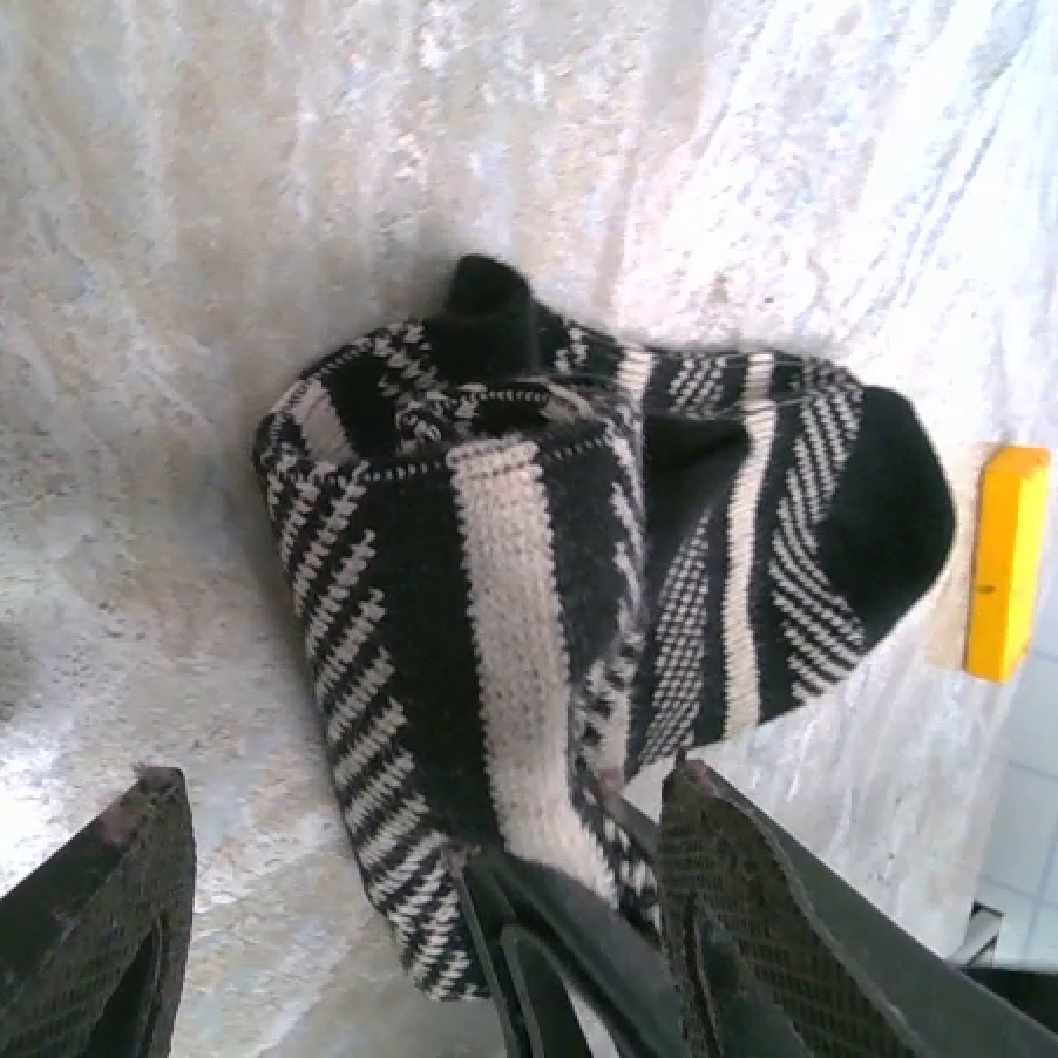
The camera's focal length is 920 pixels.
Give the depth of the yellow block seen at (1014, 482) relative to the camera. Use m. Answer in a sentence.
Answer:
The depth of the yellow block seen at (1014, 482) is 0.339m.
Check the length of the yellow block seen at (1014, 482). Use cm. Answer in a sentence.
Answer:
The length of the yellow block seen at (1014, 482) is about 9.5cm.
